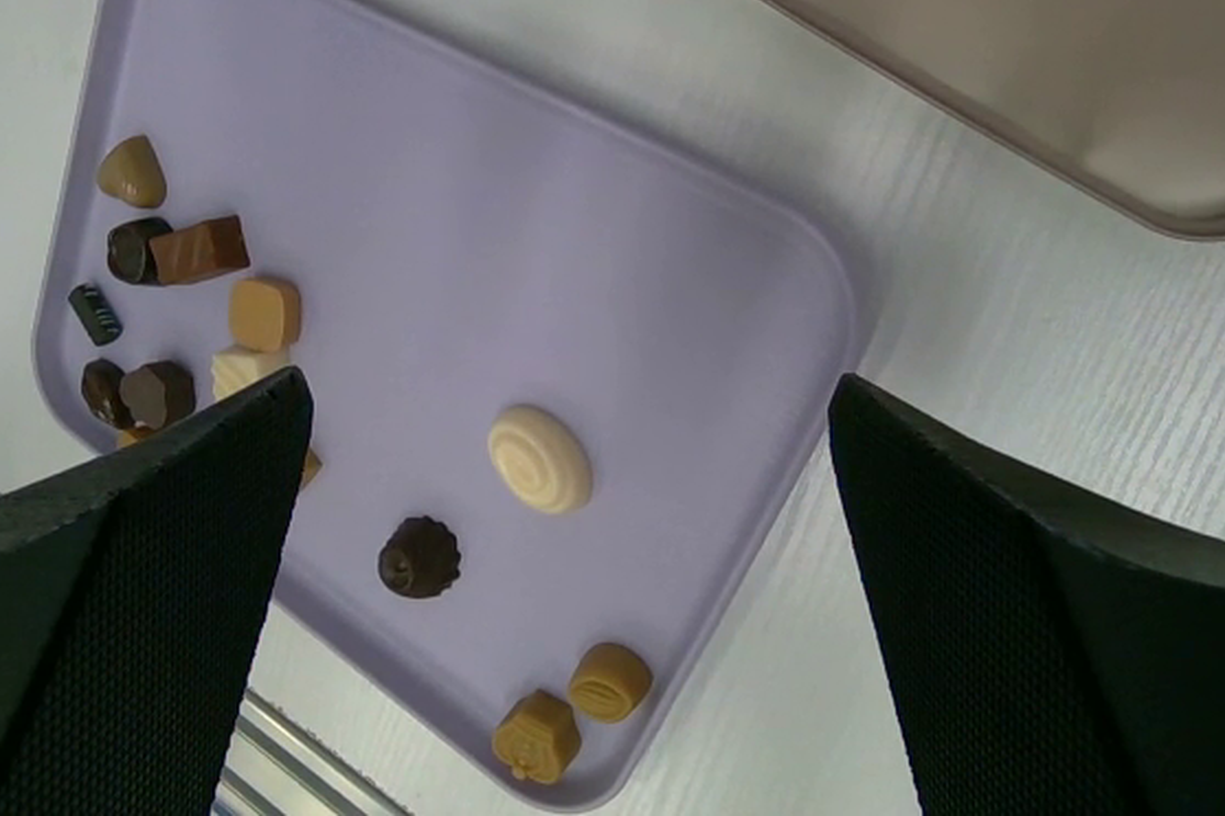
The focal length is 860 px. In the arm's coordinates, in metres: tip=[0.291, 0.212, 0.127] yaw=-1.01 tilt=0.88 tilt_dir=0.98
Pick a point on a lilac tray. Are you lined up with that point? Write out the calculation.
Lilac tray: at (495, 246)
Going straight down, the gripper lands at: (740, 319)
Gap right in the image ~ -0.082 m
Gap up in the image ~ 0.020 m
Image right, in the arm's axes = (cos(yaw), sin(yaw)) = (cos(-1.01), sin(-1.01)) = (0.532, -0.847)
Image up, in the arm's axes = (-sin(yaw), cos(yaw)) = (0.847, 0.532)
Move = gap right * image right + gap up * image up = -0.082 * (0.532, -0.847) + 0.020 * (0.847, 0.532) = (-0.027, 0.080) m
Goal = tip + move = (0.291, 0.212) + (-0.027, 0.080) = (0.264, 0.292) m
Length of the move = sqrt((-0.027)**2 + 0.080**2) = 0.084 m
Lined up (within 0.02 m)? 0.084 >= 0.02, so no
